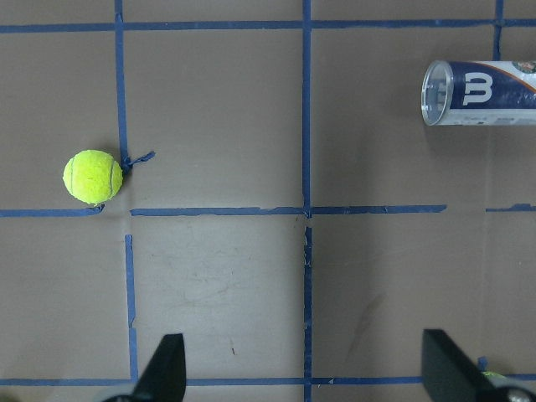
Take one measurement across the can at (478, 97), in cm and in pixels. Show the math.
Actual span ≈ 7.0 cm
Edges: (478, 61), (478, 124)
Apparent span = 124 − 61 = 63 px
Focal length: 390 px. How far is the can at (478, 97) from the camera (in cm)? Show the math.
Depth = focal length × actual span / apparent span = 390 × 7.0 / 63 = 43.3 cm
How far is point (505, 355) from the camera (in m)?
0.54
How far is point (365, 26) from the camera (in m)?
0.49
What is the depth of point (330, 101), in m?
0.50
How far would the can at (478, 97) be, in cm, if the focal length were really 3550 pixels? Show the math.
Depth = focal length × actual span / apparent span = 3550 × 7.0 / 63 = 394.4 cm
